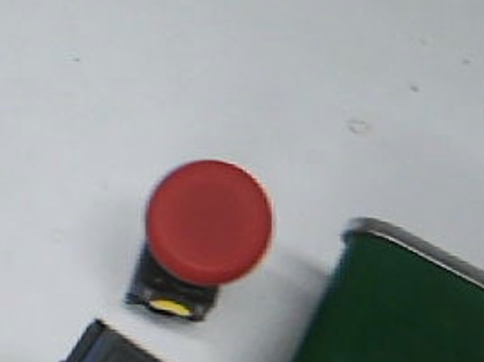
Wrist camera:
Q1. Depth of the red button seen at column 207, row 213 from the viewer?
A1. 26 cm

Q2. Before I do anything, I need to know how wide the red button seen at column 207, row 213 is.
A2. 4 cm

